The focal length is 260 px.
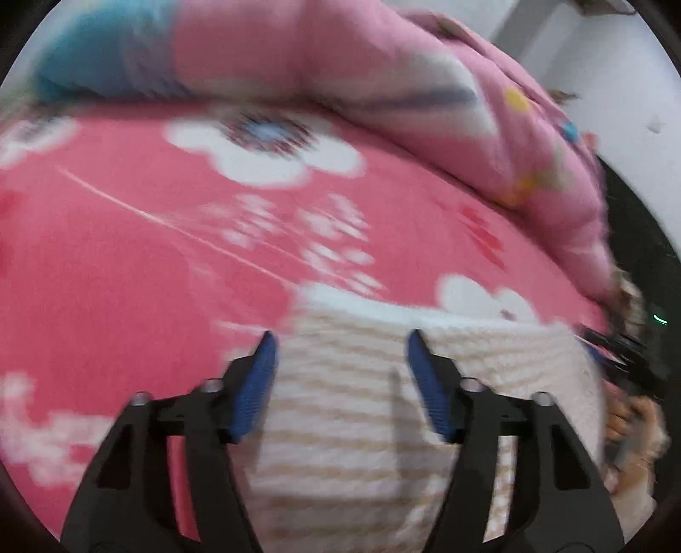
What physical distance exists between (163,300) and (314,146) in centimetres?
26.4

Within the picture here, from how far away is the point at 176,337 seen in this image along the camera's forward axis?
0.13m

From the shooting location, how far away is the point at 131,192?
17.6 centimetres

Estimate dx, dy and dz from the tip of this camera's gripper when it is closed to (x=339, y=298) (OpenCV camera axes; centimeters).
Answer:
(-0.2, -1.4, 6.5)

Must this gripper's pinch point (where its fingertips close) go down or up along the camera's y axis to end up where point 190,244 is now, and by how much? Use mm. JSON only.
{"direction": "up", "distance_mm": 55}

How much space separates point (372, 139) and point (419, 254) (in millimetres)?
232

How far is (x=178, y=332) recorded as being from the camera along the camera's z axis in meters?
0.13

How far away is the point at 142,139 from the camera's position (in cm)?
21.6

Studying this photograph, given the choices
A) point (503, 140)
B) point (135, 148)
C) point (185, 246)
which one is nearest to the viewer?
point (185, 246)

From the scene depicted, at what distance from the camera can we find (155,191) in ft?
0.62

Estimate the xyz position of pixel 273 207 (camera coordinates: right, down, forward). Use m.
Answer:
(-0.063, -0.058, 0.229)

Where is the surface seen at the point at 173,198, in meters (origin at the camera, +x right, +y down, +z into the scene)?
(-0.151, -0.064, 0.192)

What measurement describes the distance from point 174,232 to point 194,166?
96 mm

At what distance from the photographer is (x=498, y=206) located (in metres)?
0.46

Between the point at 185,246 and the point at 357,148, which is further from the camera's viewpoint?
the point at 357,148

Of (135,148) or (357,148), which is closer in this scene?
(135,148)

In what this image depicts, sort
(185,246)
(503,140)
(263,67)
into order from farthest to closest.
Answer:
(503,140) > (263,67) > (185,246)

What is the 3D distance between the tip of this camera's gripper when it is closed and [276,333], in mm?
52

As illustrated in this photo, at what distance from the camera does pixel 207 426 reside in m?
0.06

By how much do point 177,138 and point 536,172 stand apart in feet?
1.87

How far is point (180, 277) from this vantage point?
154 millimetres

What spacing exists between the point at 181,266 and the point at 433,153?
1.298ft

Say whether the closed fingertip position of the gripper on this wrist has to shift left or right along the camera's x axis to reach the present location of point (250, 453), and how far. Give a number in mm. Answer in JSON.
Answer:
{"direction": "left", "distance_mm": 47}

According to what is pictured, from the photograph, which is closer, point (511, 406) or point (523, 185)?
point (511, 406)

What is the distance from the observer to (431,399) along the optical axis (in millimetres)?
85

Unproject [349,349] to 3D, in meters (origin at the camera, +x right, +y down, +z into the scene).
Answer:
(0.004, 0.051, 0.164)

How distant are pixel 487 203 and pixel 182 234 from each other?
1.603ft
